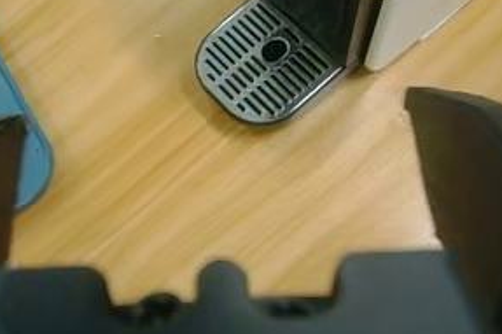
**Question:** how far away is the perforated metal drip grille located at (259, 63) from the camera in this shot
Round it. Tell me briefly.
**Answer:** Close to 35 cm.

**Question:** width of the perforated metal drip grille located at (259, 63)? Round it. Tell me briefly.
**Answer:** Best guess: 8 cm.

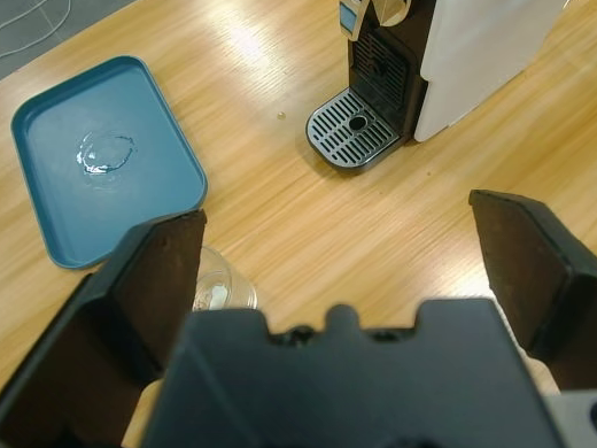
**Question:** how far away is the perforated metal drip grille located at (346, 131) from the camera in this shot
Round it. Tell me briefly.
**Answer:** Close to 36 cm.

